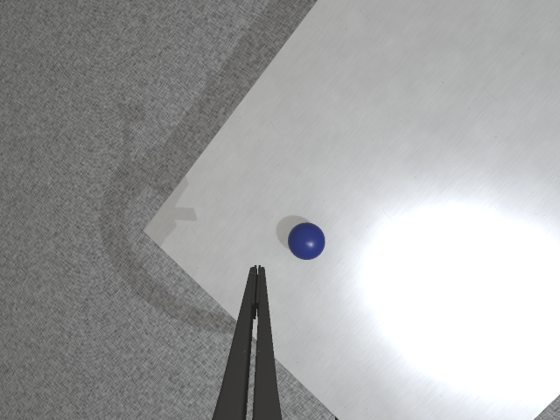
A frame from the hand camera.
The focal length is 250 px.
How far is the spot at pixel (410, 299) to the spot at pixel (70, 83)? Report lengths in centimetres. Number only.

205

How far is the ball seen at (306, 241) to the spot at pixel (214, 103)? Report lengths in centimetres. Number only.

122

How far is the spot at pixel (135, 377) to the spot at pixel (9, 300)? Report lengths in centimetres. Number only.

96

